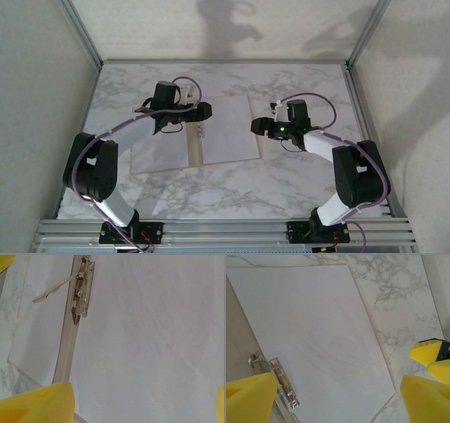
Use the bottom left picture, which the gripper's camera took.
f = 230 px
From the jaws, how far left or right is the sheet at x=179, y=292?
right: 2.7 centimeters
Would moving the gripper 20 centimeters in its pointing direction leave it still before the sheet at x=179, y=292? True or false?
false
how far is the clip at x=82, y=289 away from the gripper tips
approximately 22.4 centimeters
